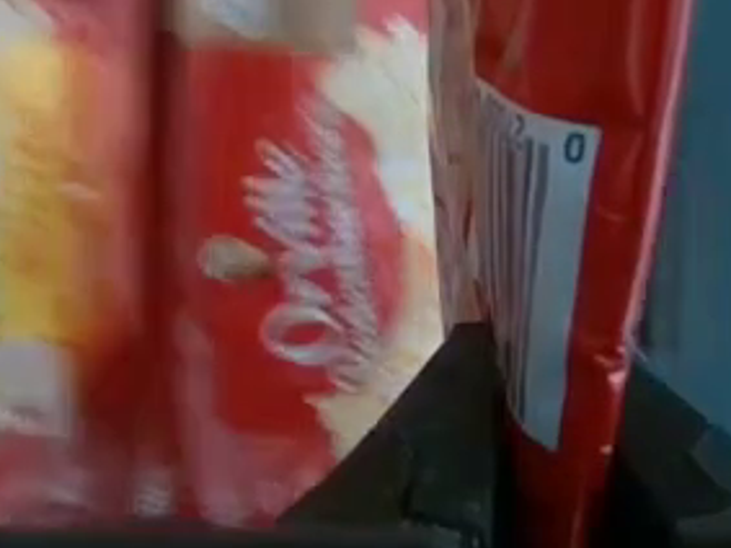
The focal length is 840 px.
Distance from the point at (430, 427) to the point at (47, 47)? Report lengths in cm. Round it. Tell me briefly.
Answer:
14 cm or so.
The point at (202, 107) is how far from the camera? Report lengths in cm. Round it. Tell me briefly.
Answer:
19 cm from the camera.
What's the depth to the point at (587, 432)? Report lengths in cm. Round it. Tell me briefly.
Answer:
Looks like 7 cm.
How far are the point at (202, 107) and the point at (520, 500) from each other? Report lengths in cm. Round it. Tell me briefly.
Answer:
The distance is about 13 cm.
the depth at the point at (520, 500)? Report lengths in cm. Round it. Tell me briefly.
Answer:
The point at (520, 500) sits about 8 cm away.
